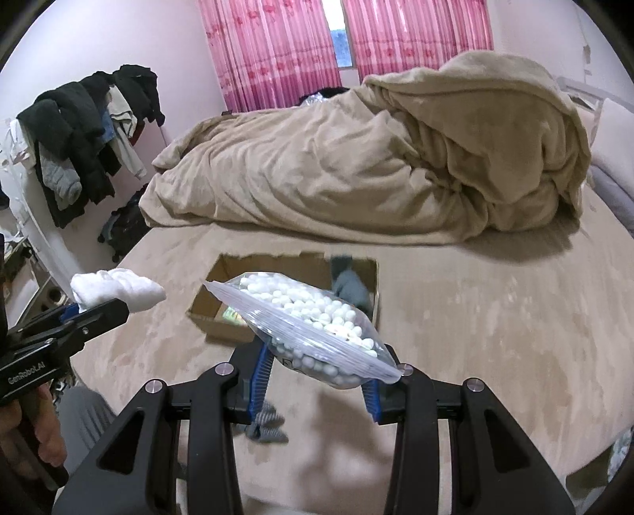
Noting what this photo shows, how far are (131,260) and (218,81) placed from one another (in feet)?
8.96

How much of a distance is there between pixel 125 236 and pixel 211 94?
1973 mm

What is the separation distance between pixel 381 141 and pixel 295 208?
207mm

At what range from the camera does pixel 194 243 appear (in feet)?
1.83

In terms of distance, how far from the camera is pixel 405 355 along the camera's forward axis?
27.8 centimetres

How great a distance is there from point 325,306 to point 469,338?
0.28 m

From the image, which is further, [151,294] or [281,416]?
[281,416]

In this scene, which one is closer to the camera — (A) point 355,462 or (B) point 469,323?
(A) point 355,462

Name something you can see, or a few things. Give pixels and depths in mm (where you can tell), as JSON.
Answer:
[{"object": "rack", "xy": [87, 130]}, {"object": "box", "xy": [285, 262], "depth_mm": 359}]

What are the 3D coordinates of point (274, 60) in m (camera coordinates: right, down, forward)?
(-0.416, -2.114, 1.934)

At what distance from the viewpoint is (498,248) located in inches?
14.89

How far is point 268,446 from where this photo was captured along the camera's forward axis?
0.727ft

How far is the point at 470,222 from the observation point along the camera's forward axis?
0.40m

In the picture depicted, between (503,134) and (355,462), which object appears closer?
(355,462)

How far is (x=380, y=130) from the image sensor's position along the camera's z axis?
369 millimetres

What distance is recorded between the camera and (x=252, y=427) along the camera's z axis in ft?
0.71

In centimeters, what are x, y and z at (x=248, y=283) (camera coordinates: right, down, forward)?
(-2.9, 1.1, 10.8)

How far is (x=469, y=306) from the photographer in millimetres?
307
